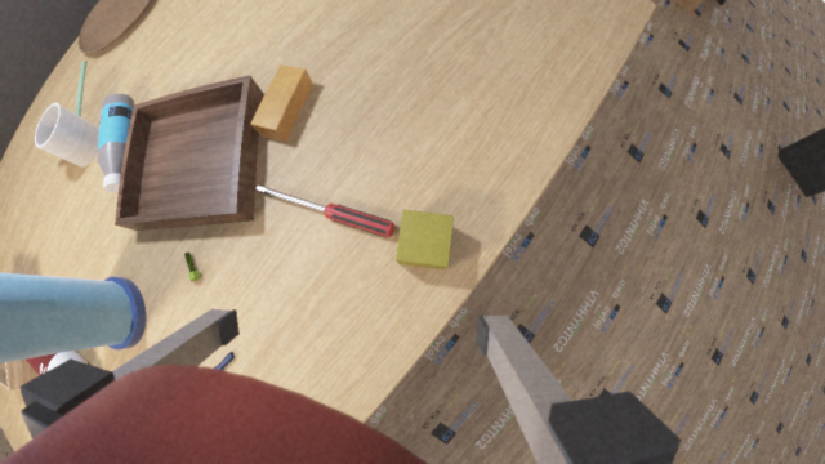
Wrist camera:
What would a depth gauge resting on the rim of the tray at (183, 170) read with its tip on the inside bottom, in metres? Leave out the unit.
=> 0.033
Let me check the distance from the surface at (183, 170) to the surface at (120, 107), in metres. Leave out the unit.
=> 0.146
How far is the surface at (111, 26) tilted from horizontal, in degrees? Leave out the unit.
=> 1
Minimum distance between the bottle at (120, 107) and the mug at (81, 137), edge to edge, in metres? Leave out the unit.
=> 0.035
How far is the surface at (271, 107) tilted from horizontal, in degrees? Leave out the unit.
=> 0
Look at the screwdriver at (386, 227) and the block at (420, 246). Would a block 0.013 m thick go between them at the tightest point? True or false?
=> False.
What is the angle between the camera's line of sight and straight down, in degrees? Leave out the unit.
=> 9
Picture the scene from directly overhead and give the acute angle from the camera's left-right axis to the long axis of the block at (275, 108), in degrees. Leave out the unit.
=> 72
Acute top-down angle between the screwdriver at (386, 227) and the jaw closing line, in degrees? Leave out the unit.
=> 18
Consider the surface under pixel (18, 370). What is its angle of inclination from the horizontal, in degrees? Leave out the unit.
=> 90
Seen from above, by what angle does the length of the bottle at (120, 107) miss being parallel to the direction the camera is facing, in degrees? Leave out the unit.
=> 11
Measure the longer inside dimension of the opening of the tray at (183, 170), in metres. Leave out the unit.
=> 0.160
